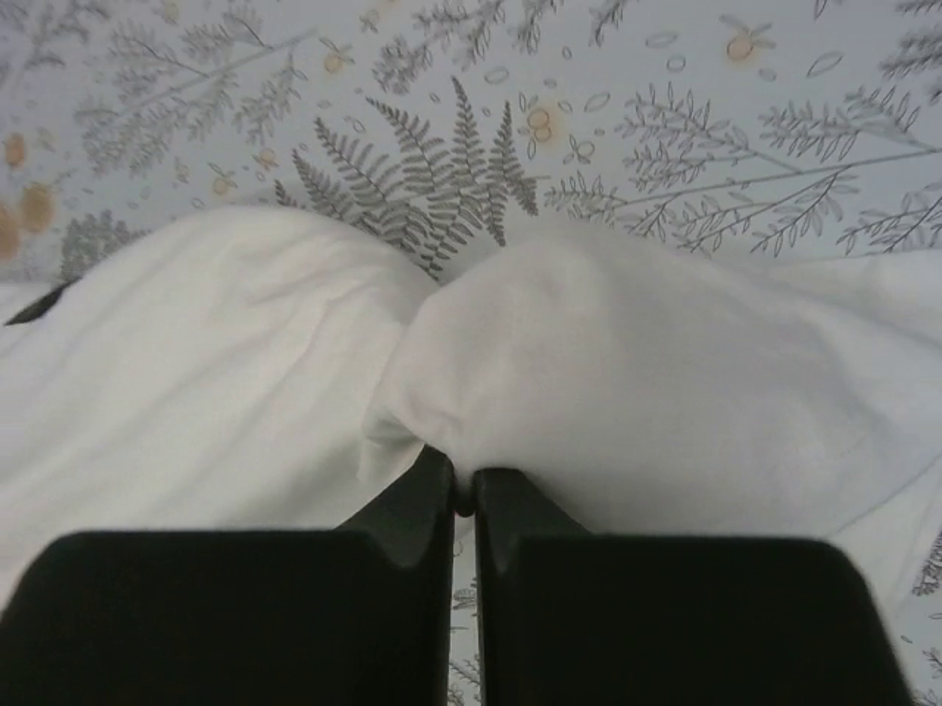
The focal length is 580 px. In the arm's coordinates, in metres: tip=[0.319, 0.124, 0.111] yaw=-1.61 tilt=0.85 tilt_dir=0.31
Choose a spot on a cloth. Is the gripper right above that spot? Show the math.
Cloth: pixel (671, 390)
Where the gripper would land: (559, 384)
Gap right in the image ≈ 0.050 m
Gap up in the image ≈ 0.011 m
Image right, in the arm's axes = (cos(yaw), sin(yaw)) = (cos(-1.61), sin(-1.61)) = (-0.039, -0.999)
Image up, in the arm's axes = (-sin(yaw), cos(yaw)) = (0.999, -0.039)
Move = gap right × image right + gap up × image up = 0.050 × (-0.039, -0.999) + 0.011 × (0.999, -0.039) = (0.009, -0.050) m
Target = tip + move = (0.319, 0.124) + (0.009, -0.050) = (0.328, 0.074) m
Distance to move = √(0.009² + (-0.050)²) = 0.051 m
Lined up (within 0.02 m)? 0.051 ≥ 0.02, so no
